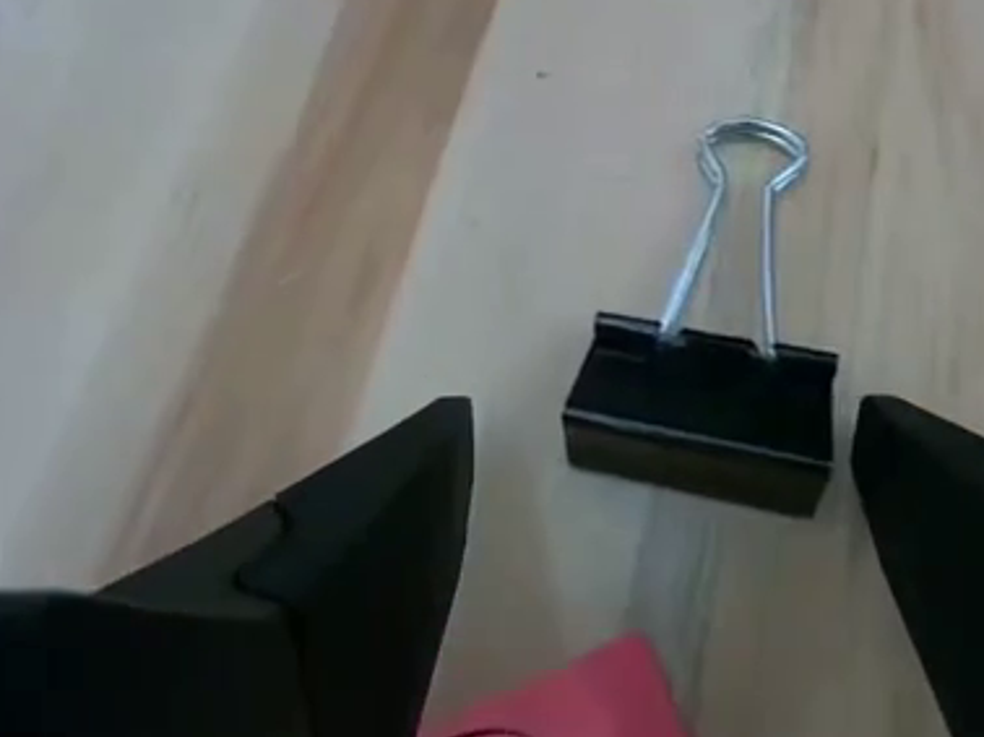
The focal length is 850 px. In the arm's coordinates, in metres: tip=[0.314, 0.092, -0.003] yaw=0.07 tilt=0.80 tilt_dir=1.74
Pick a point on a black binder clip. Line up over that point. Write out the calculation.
Black binder clip: pixel (701, 399)
Spot straight below the gripper: (671, 438)
Offset right in the image ≈ 0.004 m
Offset up in the image ≈ 0.004 m
Image right, in the arm's axes = (cos(yaw), sin(yaw)) = (cos(0.07), sin(0.07)) = (0.998, 0.070)
Image up, in the arm's axes = (-sin(yaw), cos(yaw)) = (-0.070, 0.998)
Move = offset right × image right + offset up × image up = 0.004 × (0.998, 0.070) + 0.004 × (-0.070, 0.998) = (0.004, 0.004) m
New position = tip + move = (0.314, 0.092) + (0.004, 0.004) = (0.318, 0.096) m
Length of the move = √(0.004² + 0.004²) = 0.006 m
Lined up already (within 0.02 m)? 0.006 < 0.02, so yes
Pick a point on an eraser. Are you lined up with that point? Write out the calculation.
Eraser: pixel (550, 707)
Spot straight below the gripper: (671, 438)
Offset right in the image ≈ -0.015 m
Offset up in the image ≈ -0.032 m
Image right, in the arm's axes = (cos(yaw), sin(yaw)) = (cos(0.07), sin(0.07)) = (0.998, 0.070)
Image up, in the arm's axes = (-sin(yaw), cos(yaw)) = (-0.070, 0.998)
Move = offset right × image right + offset up × image up = -0.015 × (0.998, 0.070) + (-0.032) × (-0.070, 0.998) = (-0.013, -0.033) m
New position = tip + move = (0.314, 0.092) + (-0.013, -0.033) = (0.301, 0.059) m
Length of the move = √((-0.013)² + (-0.033)²) = 0.035 m
Lined up (within 0.02 m)? 0.035 ≥ 0.02, so no
